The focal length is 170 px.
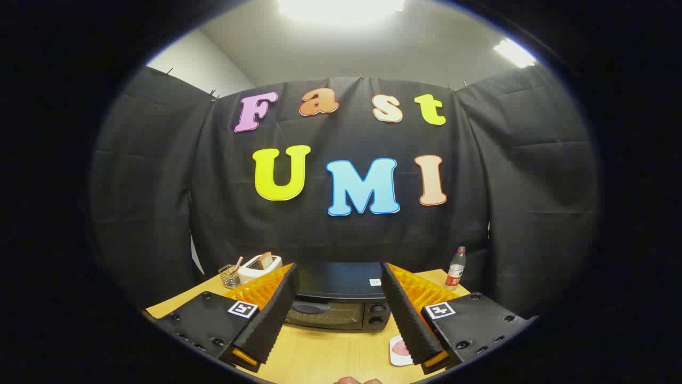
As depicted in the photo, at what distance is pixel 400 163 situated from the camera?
2.659ft

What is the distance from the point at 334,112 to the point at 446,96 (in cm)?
86.8

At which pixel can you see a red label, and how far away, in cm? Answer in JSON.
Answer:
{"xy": [453, 280], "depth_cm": 47.1}

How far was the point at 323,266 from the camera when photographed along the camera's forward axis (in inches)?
19.43

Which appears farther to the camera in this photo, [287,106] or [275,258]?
[287,106]

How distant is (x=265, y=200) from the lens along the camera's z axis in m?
0.764

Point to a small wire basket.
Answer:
[230, 275]

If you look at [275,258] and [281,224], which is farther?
[281,224]

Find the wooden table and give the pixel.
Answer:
(330,354)

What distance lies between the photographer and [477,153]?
781mm

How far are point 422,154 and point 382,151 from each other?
22.4 centimetres

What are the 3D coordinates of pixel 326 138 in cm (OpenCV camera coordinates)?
(-9.8, -32.1, 81.5)

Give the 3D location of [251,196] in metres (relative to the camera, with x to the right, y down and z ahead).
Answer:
(-0.470, 0.012, 0.760)

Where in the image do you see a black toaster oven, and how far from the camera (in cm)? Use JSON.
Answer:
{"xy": [337, 298], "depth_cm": 30.9}

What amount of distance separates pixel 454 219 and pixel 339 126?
822 mm

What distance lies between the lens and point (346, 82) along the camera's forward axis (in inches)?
34.55

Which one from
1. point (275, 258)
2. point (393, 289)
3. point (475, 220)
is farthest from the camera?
point (475, 220)

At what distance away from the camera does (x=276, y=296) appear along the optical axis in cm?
8.0

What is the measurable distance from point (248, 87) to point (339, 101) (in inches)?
52.17

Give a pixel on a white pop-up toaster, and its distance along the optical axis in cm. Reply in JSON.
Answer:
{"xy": [259, 266], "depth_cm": 50.7}

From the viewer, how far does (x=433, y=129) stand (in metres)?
0.845

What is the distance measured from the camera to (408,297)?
3.10 inches
